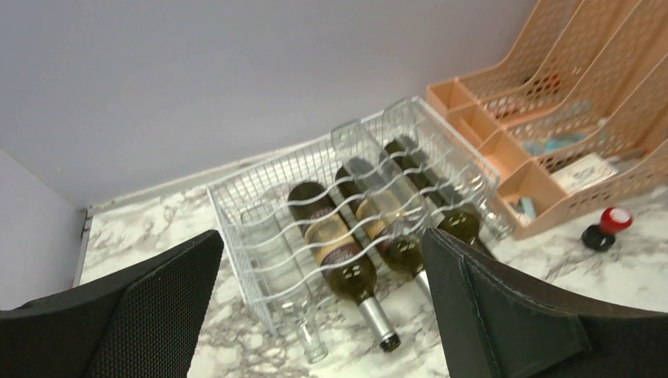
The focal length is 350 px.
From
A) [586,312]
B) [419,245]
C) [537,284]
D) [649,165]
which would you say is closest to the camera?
[586,312]

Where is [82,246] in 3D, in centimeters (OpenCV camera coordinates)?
(-48.7, 11.1, 68.3)

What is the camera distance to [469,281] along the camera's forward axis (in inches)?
3.94

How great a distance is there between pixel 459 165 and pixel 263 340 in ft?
1.27

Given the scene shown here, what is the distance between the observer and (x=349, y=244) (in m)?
0.51

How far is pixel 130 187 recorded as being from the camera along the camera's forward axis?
733 mm

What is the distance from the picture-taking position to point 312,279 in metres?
0.57

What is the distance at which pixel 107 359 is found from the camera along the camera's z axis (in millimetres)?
75

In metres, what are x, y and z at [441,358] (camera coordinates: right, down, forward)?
(0.147, 0.231, 0.475)

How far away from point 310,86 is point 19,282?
22.65 inches

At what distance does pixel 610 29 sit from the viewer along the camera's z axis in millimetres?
622

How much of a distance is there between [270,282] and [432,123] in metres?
0.37

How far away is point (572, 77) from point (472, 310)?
2.519 ft

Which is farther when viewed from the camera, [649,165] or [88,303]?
[649,165]

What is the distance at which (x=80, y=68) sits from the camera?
54.1cm

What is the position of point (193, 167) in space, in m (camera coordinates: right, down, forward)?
(-0.292, -0.045, 0.737)

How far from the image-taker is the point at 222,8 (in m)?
0.53

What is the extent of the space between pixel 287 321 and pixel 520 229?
38.9cm

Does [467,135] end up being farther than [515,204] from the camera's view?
Yes

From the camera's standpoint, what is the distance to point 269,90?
653 mm

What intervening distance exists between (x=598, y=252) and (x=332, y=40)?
55.1cm

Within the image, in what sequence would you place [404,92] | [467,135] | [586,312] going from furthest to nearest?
[404,92] → [467,135] → [586,312]

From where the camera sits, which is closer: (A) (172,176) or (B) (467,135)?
(B) (467,135)
